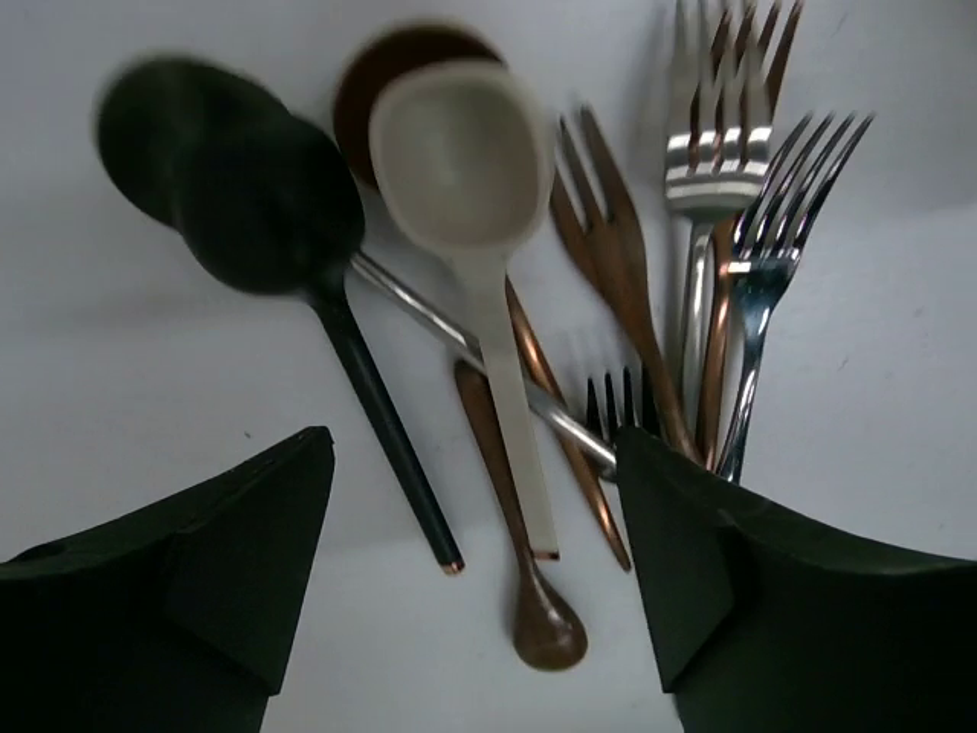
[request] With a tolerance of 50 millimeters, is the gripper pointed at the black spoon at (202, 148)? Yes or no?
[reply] No
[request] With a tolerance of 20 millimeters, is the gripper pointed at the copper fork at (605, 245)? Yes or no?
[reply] No
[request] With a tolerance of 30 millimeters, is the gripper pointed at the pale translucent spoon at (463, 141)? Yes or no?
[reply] No
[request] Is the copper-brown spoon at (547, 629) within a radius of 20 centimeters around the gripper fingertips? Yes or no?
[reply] Yes
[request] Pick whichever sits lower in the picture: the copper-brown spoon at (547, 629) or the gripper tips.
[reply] The copper-brown spoon at (547, 629)
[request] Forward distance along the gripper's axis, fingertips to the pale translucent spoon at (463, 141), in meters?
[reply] 0.063 meters
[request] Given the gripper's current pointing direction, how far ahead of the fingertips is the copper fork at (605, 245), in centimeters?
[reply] 6.6 centimeters
